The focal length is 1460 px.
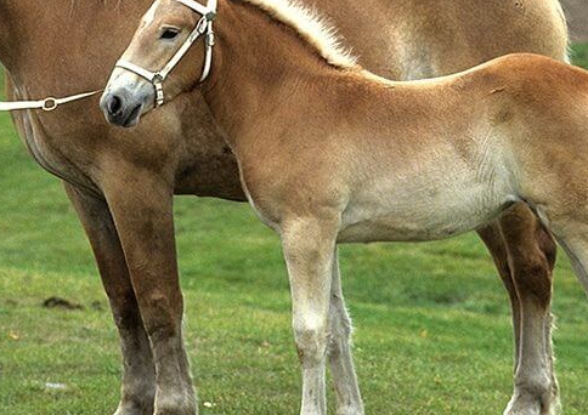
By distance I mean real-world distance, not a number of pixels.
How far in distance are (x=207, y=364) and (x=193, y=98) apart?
2884 mm

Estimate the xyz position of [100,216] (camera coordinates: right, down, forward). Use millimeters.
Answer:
(-903, 43, 6795)

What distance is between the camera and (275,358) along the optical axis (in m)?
9.08

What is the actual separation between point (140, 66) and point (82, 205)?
1.29m

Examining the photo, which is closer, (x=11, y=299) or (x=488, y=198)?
(x=488, y=198)

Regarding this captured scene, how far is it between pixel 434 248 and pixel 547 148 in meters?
8.05

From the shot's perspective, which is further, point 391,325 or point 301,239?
point 391,325

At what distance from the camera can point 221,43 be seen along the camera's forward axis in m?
6.03

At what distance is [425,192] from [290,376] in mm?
2969

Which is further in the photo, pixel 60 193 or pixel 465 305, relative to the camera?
pixel 60 193

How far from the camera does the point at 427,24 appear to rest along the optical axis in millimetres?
7280

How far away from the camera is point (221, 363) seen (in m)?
8.92

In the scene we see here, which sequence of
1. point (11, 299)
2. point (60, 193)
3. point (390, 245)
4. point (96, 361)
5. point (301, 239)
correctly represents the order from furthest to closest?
point (60, 193), point (390, 245), point (11, 299), point (96, 361), point (301, 239)

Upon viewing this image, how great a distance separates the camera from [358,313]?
36.8 feet

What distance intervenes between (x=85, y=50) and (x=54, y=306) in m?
4.75

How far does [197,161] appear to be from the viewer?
649 centimetres

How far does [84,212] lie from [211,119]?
864 millimetres

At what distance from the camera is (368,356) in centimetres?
921

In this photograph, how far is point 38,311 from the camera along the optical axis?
420 inches

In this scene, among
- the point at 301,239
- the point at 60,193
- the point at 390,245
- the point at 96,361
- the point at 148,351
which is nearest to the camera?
the point at 301,239

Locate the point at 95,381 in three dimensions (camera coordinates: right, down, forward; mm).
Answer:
(-1152, 1011, 8482)

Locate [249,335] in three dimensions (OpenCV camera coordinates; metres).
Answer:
(-0.30, 0.85, 9.77)

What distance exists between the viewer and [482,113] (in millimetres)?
5846
